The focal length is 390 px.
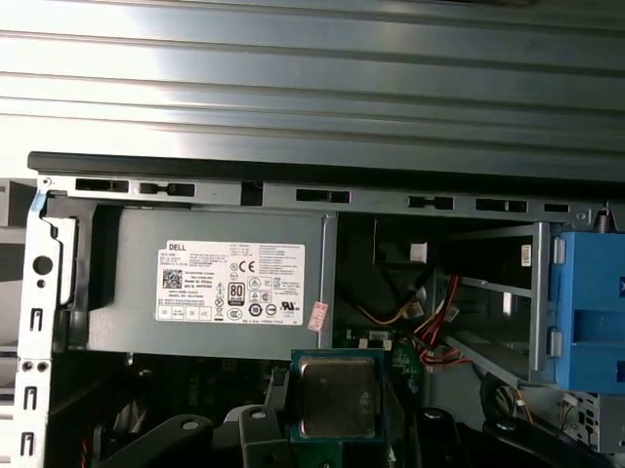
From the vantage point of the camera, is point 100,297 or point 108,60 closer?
point 100,297

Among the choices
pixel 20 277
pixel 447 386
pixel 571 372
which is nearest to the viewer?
pixel 571 372

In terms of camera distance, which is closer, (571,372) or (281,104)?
(571,372)

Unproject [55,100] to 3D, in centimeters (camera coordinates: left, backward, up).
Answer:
(24.5, -36.4, 13.2)

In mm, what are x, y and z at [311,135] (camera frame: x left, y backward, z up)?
(2, -366, 99)

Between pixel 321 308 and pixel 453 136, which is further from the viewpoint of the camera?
pixel 453 136

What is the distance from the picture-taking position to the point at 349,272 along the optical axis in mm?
354

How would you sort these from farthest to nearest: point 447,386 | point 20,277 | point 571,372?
1. point 447,386
2. point 20,277
3. point 571,372

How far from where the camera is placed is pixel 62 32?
0.36m

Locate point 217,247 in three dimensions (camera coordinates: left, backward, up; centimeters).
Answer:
(5.0, -20.3, -0.4)

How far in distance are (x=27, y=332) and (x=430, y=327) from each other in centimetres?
26.1

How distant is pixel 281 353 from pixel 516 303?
251mm

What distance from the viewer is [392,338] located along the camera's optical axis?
0.34 meters

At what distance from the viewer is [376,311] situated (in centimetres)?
35.3

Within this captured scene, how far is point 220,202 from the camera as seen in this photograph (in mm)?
195

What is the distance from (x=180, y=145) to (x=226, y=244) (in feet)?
0.66

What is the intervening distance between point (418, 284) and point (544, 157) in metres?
0.18

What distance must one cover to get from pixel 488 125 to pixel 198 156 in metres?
0.28

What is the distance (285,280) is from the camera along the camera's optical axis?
20.3 cm

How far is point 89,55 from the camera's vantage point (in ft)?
1.20

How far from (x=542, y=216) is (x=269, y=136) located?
0.812 ft

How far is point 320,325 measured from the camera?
0.20 metres

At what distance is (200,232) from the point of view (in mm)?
203
